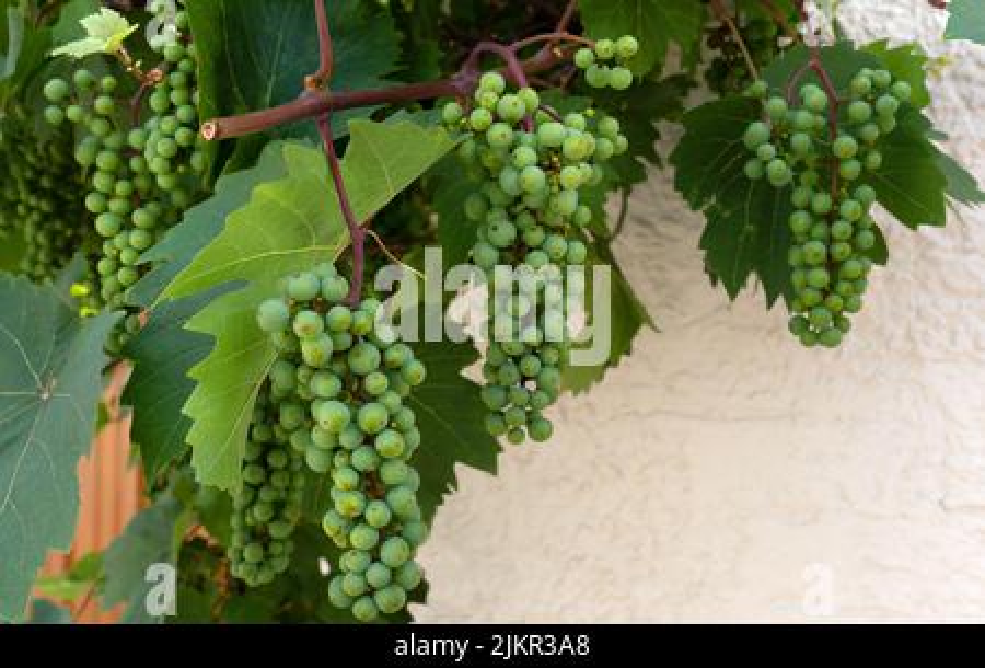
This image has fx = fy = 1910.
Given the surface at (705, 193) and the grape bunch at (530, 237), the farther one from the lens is the surface at (705, 193).
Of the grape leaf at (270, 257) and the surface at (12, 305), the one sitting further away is the surface at (12, 305).
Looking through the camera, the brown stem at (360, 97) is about 35.1 inches away.
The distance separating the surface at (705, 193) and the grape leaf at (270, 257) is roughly 11.4 inches.
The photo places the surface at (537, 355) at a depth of 33.2 inches.
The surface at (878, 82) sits 36.7 inches from the camera.
